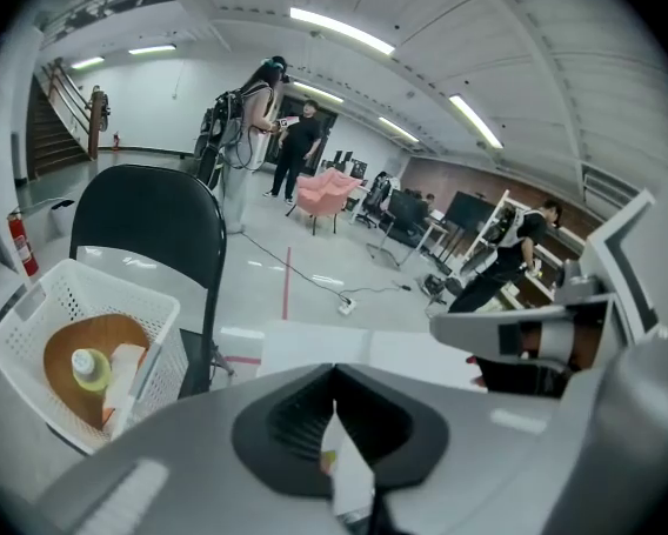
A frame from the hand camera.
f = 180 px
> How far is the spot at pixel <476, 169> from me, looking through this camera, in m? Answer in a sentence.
From the viewpoint of this photo, the spot at pixel <476, 169> is 3.332 m away.
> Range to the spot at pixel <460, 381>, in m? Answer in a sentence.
The spot at pixel <460, 381> has a depth from the camera of 0.551 m.
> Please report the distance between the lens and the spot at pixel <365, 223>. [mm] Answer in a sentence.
In camera coordinates, the spot at pixel <365, 223> has a depth of 3954 mm.
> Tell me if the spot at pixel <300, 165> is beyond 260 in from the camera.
Nope.
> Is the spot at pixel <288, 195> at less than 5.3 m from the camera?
Yep.
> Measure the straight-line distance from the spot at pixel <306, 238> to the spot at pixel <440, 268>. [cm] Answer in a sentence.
The estimated distance from the spot at pixel <440, 268> to the spot at pixel <306, 238> is 301.2 cm.
